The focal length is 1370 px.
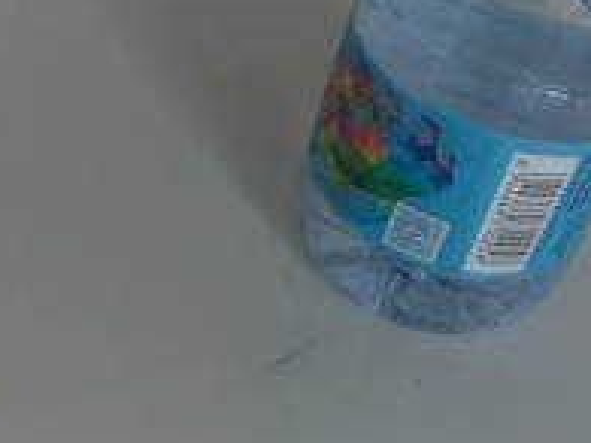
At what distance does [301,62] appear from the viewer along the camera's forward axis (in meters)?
0.373

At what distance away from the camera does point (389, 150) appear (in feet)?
0.917

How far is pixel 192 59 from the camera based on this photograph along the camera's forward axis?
1.188ft

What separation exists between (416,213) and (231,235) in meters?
0.053

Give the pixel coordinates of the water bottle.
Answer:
[525,13]

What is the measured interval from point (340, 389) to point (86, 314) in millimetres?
56

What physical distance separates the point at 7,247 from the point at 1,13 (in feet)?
0.282

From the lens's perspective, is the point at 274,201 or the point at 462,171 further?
the point at 274,201

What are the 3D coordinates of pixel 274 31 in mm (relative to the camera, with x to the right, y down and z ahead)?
(-6, -53, 381)

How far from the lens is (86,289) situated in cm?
29.3

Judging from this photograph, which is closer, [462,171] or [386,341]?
[462,171]

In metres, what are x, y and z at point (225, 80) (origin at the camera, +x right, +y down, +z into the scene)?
(-0.018, -0.037, 0.359)

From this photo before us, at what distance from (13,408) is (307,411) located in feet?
0.200

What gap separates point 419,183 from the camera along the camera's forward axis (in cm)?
27.9

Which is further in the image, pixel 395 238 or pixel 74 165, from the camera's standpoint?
pixel 74 165

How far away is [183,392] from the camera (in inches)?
11.01

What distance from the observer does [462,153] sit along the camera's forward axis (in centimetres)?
27.1

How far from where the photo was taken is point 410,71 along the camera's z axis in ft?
0.888
